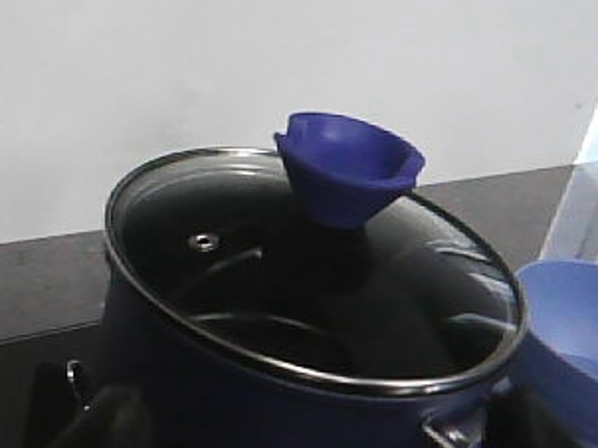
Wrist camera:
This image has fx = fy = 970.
Tell me which of the surface at (513,197) and the surface at (321,334) is more distant from the lens.
The surface at (513,197) is the more distant one.
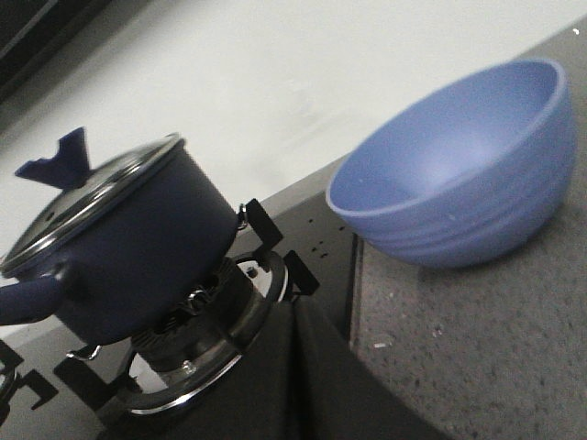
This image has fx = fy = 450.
Tell me which of the surface at (448,60) and the surface at (182,171) is more distant from the lens.
The surface at (448,60) is the more distant one.
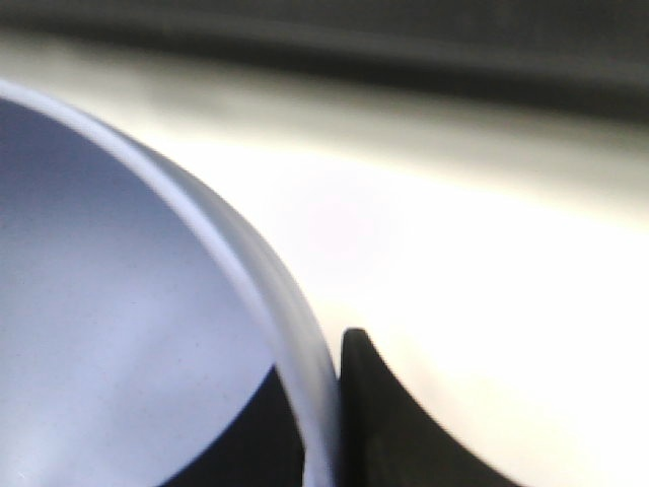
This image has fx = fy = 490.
Tell me which of the surface at (615,190) and the surface at (133,252) is more distant from the lens.
The surface at (615,190) is the more distant one.
